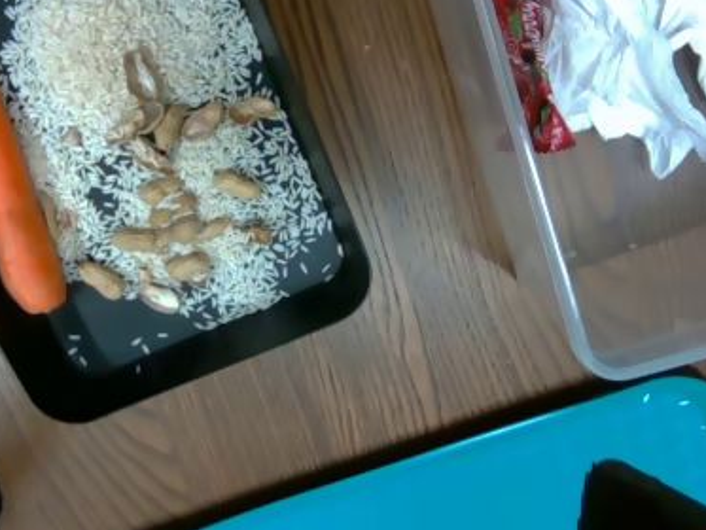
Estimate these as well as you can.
**Question:** the depth at the carrot at pixel x=0, y=180? (Unit: cm) Number only.
**Answer:** 28.5

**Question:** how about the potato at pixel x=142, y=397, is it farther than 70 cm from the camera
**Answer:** Not in view

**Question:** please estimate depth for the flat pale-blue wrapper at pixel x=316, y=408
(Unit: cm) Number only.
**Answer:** No flat pale-blue wrapper in view

**Question:** Find a red wrapper. Give the pixel, then the depth in cm.
**Answer:** x=515, y=19, 28.0 cm

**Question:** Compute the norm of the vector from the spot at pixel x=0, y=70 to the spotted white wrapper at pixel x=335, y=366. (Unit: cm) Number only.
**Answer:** Not in view

